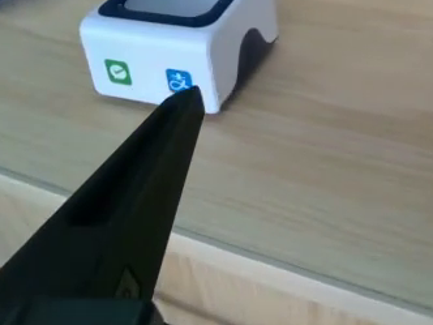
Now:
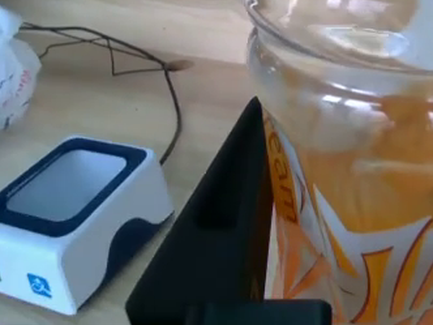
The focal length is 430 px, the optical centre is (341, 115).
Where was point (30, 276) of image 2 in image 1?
[170, 71]
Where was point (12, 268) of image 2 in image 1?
[147, 66]
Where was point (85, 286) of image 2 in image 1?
[223, 86]
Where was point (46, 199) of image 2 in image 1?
[164, 2]
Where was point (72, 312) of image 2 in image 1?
[215, 110]
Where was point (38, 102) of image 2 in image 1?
out of view
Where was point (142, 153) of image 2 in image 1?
out of view
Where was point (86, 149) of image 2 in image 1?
out of view
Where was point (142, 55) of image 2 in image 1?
out of view
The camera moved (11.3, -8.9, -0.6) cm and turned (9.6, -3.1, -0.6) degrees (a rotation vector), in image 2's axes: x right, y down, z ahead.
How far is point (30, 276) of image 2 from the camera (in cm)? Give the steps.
In image 1: (170, 71)
Lens distortion: small
Corrected for the turn = (170, 71) rotated by (-9.6, 3.1, 0.6) degrees = (197, 142)
Shift in x = 197 - 30 = 167 px
Pixels from centre = 197 - 341 = -144 px
Depth = (focal length · move right - pixels from centre · move ahead) / shift = (430 · 11.3 - (-144) · (-0.6)) / 167 = (4859 - 86.4) / 167 = 4772.6 / 167 = 28.6 cm
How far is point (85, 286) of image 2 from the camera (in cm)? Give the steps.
In image 1: (223, 86)
Lens distortion: small
Corrected for the turn = (223, 86) rotated by (-9.6, 3.1, 0.6) degrees = (247, 157)
Shift in x = 247 - 85 = 162 px
Pixels from centre = 247 - 341 = -94 px
Depth = (focal length · move right - pixels from centre · move ahead) / shift = (430 · 11.3 - (-94) · (-0.6)) / 162 = (4859 - 56.4) / 162 = 4802.6 / 162 = 29.6 cm
